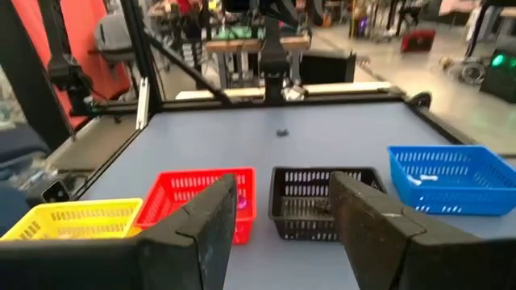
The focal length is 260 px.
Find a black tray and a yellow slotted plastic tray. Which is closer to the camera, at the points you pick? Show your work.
Black tray: pixel (309, 193), depth ~ 41.7 cm
Yellow slotted plastic tray: pixel (92, 218), depth ~ 36.4 cm
Depths: 36.4 < 41.7
Answer: yellow slotted plastic tray
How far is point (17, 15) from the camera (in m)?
2.018
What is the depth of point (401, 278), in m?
0.061
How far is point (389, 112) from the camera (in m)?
0.694
